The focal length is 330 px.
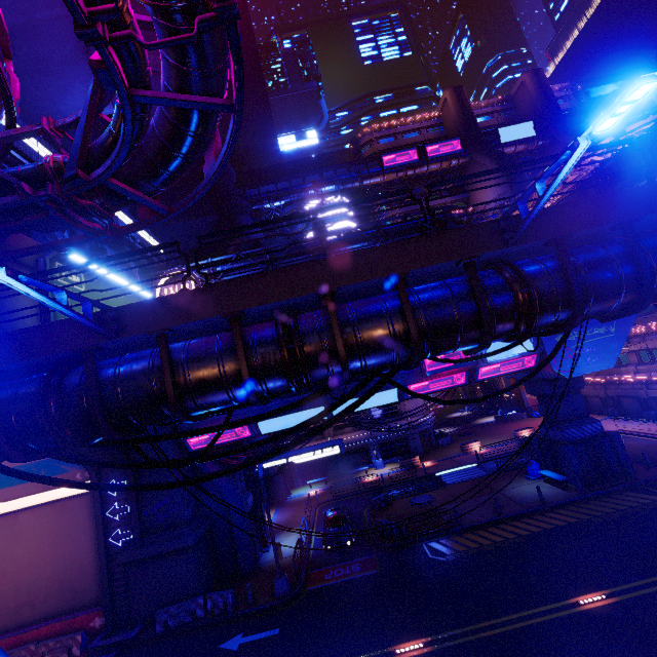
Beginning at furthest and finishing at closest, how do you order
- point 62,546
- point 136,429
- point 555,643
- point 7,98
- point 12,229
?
point 62,546
point 555,643
point 12,229
point 7,98
point 136,429

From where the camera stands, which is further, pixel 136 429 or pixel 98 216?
pixel 98 216

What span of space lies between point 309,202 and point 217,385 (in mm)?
58063

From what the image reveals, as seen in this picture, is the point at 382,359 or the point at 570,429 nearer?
the point at 382,359

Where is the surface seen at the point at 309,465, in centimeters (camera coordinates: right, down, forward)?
(-113, 817, 1959)

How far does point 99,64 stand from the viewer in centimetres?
573

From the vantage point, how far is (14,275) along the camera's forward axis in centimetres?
451

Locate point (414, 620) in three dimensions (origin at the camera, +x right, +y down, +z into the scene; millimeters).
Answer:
(3718, 12669, 14250)

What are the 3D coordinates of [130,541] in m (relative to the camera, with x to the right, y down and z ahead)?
(-11.82, 12.75, 19.66)

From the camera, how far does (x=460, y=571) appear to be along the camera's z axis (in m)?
16.8

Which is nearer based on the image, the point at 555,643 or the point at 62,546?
the point at 555,643

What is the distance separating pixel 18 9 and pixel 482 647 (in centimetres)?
4145

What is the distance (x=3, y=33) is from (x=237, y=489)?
77.8 feet

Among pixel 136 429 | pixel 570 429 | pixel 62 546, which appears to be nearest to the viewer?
pixel 136 429

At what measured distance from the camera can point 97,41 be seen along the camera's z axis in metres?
5.27

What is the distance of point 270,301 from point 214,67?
4.93m

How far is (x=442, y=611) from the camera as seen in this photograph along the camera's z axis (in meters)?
14.4

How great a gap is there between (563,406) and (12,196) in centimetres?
3106

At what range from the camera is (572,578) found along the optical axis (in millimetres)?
14461

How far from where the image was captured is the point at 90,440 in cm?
721

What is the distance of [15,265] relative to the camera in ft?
40.9

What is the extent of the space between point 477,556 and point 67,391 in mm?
20479

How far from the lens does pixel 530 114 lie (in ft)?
204
